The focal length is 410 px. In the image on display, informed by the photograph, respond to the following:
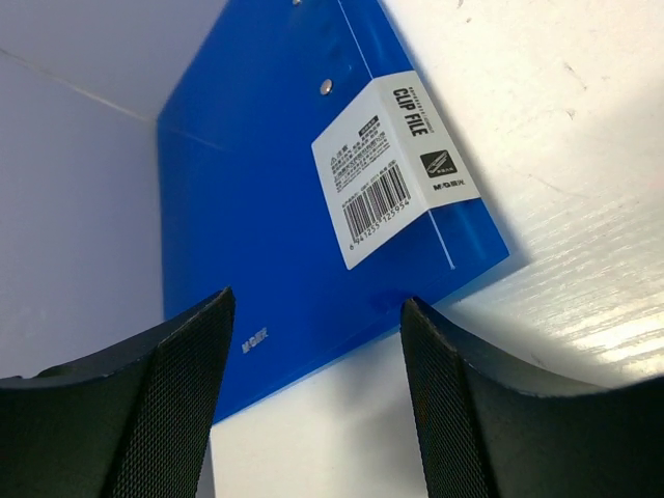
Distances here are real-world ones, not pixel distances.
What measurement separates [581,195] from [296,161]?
13.8 cm

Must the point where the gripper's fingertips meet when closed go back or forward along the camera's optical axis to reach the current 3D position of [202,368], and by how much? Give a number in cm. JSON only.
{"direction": "back", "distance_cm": 3.3}

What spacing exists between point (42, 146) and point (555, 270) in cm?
35.2

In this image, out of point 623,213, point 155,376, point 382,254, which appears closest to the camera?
point 155,376

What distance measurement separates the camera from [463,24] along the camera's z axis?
16.8 cm

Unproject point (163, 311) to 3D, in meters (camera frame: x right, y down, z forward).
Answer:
(-0.126, 0.045, 0.306)

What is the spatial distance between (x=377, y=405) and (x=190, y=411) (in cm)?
7.8

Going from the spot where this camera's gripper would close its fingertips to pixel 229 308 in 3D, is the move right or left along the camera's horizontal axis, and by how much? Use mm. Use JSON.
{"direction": "left", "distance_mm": 31}

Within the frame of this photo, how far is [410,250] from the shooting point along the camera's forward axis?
5.90 inches

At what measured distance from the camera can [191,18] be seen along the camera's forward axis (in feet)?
1.099

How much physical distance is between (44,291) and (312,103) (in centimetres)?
20.7

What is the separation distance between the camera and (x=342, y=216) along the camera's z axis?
17.6 cm

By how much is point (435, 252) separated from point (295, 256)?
83 mm

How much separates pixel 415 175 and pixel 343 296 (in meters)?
0.060

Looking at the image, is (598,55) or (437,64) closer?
(598,55)

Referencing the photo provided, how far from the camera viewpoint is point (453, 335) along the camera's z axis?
0.101 m

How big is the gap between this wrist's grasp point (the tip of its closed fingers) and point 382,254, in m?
0.033

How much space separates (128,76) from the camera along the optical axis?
1.198 feet

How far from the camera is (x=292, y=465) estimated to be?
183 mm

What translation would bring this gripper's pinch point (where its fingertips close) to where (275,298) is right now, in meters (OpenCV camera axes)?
(-0.023, 0.006, 0.061)

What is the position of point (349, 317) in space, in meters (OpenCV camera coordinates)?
(0.008, 0.028, 0.171)

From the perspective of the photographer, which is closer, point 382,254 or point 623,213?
point 623,213

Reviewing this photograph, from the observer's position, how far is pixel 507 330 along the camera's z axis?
13.1 centimetres

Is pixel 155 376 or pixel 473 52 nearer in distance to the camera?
pixel 155 376

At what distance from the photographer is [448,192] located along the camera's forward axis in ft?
0.463

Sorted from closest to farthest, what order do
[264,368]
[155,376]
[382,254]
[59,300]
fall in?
[155,376], [382,254], [264,368], [59,300]

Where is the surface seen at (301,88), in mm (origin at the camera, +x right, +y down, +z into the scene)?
(-16, -92, 228)
